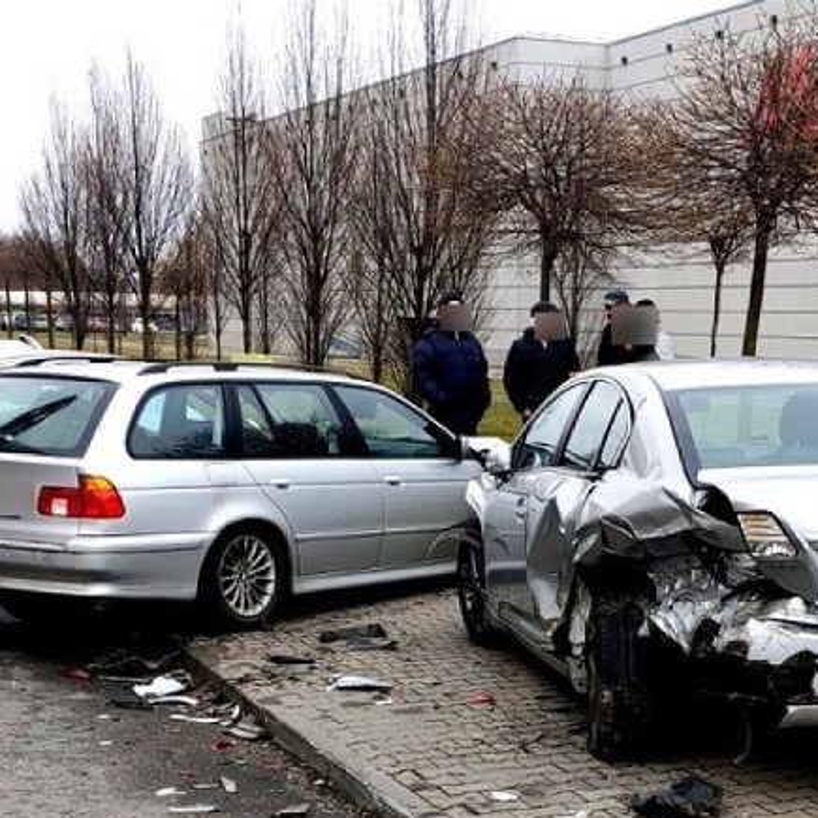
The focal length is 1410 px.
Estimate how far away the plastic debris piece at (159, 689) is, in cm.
718.2
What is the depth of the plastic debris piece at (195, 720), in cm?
669.1
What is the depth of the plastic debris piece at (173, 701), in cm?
702.3
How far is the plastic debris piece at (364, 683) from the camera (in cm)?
692.2
